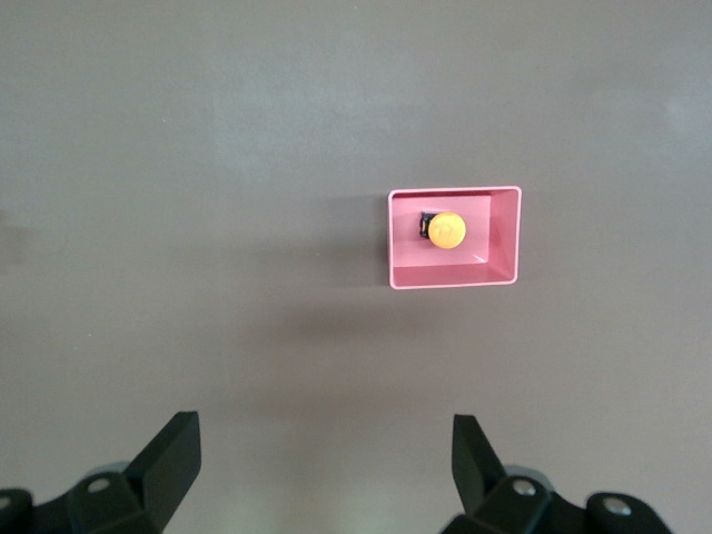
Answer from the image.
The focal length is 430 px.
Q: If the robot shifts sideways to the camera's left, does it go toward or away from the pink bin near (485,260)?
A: away from
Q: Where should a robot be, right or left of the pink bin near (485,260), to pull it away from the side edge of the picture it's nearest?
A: left
